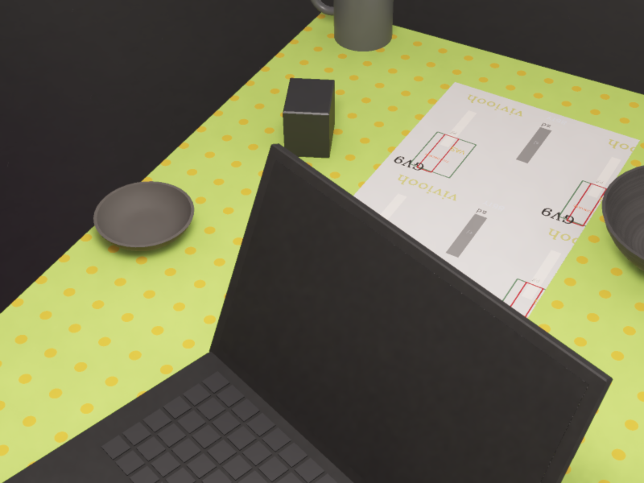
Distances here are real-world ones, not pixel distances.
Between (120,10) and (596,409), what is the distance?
8.889 ft

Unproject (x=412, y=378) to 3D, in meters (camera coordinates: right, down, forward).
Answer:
(0.062, 0.094, 0.737)

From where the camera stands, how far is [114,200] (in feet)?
3.35

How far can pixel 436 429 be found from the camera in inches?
28.66

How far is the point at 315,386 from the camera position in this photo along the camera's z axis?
805 millimetres

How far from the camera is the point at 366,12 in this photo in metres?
1.20

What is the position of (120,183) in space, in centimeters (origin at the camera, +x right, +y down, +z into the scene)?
(-47.8, -13.8, 255.3)

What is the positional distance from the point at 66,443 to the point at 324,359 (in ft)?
0.68

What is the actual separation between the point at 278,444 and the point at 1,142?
2050 mm

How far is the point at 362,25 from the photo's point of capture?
47.71 inches

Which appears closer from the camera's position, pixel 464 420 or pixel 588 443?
pixel 464 420

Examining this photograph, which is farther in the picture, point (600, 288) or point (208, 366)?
point (600, 288)

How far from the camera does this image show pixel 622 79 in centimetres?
284.3

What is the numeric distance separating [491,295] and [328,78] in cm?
56.1

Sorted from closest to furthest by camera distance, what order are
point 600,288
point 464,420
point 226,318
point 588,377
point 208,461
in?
point 588,377, point 464,420, point 208,461, point 226,318, point 600,288

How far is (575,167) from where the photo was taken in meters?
1.07

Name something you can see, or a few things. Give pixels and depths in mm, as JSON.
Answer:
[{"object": "block", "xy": [309, 117], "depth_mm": 1057}]

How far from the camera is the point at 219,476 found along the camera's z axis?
79.4 cm
